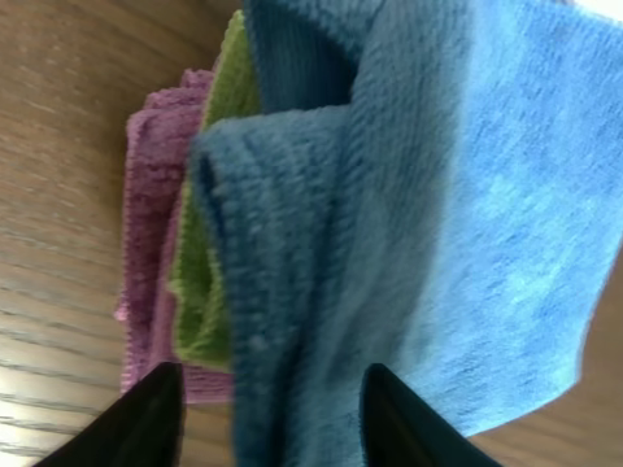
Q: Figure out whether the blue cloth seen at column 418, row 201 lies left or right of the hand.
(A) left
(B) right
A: (B) right
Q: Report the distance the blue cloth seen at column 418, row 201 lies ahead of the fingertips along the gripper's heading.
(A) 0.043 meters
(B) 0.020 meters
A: (B) 0.020 meters
